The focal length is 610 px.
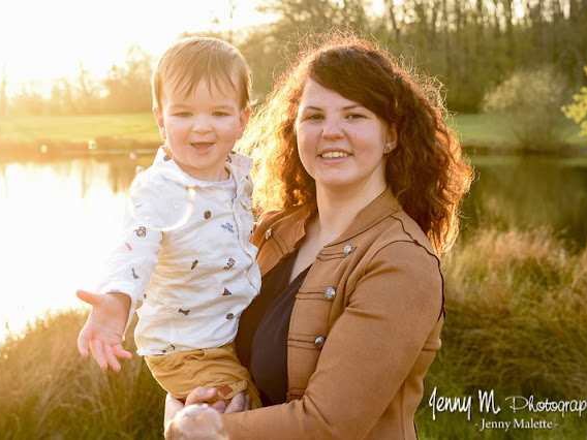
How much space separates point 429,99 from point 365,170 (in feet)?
1.61

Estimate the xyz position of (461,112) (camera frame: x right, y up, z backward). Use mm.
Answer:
(9818, 6314, -35707)

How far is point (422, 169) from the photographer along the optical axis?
84.1 inches

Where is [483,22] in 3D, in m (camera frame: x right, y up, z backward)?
(11.26, 11.75, -36.26)

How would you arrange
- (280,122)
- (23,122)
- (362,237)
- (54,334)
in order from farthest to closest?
(23,122) > (54,334) > (280,122) > (362,237)

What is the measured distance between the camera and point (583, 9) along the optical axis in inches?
1298

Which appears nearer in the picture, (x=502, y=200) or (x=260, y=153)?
(x=260, y=153)

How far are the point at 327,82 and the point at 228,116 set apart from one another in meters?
0.35

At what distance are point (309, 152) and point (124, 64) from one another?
13922mm

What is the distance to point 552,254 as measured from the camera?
24.6 feet

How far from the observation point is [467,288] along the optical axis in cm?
592

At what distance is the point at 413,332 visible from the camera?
5.25 ft

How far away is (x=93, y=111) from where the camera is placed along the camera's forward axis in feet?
91.9

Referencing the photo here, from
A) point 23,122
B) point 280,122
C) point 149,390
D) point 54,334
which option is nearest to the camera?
point 280,122

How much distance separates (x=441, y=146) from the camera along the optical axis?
7.28 feet

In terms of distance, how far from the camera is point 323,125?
201 centimetres

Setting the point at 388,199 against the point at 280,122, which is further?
the point at 280,122

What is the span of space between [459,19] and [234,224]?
36190 mm

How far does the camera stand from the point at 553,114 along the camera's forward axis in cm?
2727

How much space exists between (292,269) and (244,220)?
26 cm

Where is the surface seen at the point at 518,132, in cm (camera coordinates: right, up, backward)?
(1055, 410, -2864)

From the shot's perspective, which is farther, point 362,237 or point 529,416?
point 529,416

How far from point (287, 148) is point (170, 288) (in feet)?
3.00
